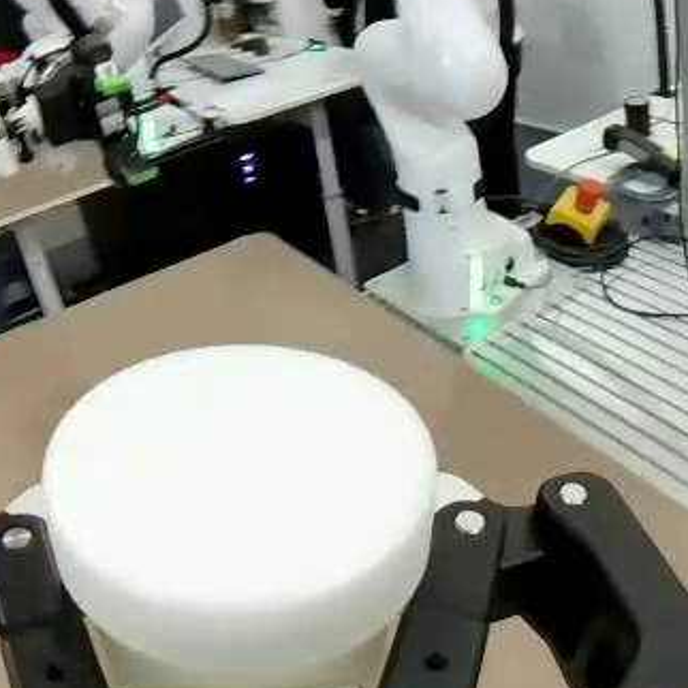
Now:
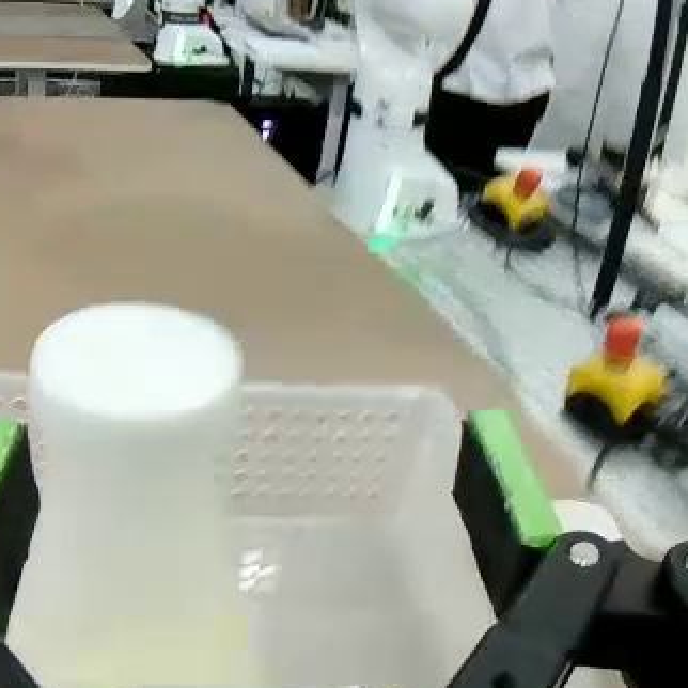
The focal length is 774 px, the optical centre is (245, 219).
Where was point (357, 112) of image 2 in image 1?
[413, 204]
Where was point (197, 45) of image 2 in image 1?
[166, 127]
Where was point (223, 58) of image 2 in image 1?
[198, 132]
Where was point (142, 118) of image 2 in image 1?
[203, 297]
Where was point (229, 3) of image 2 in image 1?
[168, 57]
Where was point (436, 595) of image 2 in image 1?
out of view
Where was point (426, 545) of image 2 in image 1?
out of view
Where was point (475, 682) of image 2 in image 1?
on the gripper
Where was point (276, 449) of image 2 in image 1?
out of view
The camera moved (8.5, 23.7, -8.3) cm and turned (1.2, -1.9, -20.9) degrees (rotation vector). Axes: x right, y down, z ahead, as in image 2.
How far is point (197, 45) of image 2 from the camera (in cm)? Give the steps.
Match in image 1: (166, 127)
Lens distortion: small
Without the rotation = (166, 127) rotated by (-1.2, 1.9, 20.9) degrees = (226, 126)
Shift in y = 126 - 45 = 81 px
Pixels from centre = 126 - 219 = -93 px
Depth = (focal length · move down - pixels from centre · move ahead) / shift = (774 · 23.7 - (-93) · (-8.3)) / 81 = (18343.8 - 771.9) / 81 = 17571.9 / 81 = 216.9 cm
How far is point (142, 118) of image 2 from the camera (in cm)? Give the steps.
Match in image 1: (203, 297)
Lens distortion: small
Without the rotation = (203, 297) rotated by (-1.2, 1.9, 20.9) degrees = (200, 297)
Shift in y = 297 - 118 = 179 px
Pixels from centre = 297 - 219 = 78 px
Depth = (focal length · move down - pixels from centre · move ahead) / shift = (774 · 23.7 - 78 · (-8.3)) / 179 = (18343.8 - (-647.4)) / 179 = 18991.2 / 179 = 106.1 cm
